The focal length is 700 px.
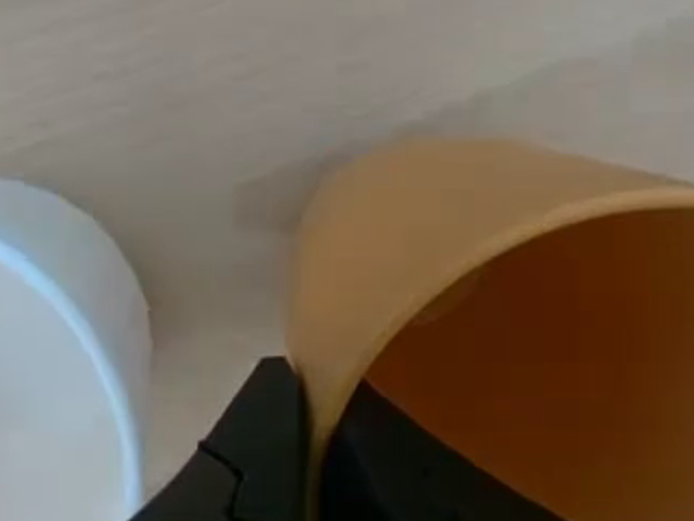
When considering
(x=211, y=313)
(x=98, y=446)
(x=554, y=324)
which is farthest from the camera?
(x=211, y=313)

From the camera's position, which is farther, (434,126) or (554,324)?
(434,126)

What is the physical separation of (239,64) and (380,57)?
1.50 inches

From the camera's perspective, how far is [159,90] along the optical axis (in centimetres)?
18.1

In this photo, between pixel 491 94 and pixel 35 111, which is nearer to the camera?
pixel 35 111

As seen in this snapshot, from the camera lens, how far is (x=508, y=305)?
17.0 cm

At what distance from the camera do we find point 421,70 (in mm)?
197

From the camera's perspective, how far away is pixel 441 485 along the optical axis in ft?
0.224

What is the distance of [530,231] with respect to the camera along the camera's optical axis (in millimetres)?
81

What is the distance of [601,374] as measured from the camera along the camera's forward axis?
0.147 metres

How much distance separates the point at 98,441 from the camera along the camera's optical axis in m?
0.102

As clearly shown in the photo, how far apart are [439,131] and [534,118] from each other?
0.028m

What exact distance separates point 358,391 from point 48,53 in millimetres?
133

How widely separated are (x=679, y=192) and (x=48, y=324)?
0.084m

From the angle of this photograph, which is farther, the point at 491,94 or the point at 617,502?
the point at 491,94

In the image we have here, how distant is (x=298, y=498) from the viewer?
0.221ft

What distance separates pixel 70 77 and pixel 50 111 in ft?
0.034

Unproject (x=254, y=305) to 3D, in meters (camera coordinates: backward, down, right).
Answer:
(-0.195, 0.012, -0.026)

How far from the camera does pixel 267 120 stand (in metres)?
0.189

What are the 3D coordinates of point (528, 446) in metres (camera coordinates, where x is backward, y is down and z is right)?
(-0.147, 0.037, 0.036)

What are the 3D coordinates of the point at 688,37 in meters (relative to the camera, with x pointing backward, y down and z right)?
(-0.213, -0.062, 0.094)

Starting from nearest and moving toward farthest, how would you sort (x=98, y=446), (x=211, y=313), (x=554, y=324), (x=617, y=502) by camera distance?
(x=98, y=446) → (x=617, y=502) → (x=554, y=324) → (x=211, y=313)

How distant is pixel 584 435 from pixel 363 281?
0.225ft
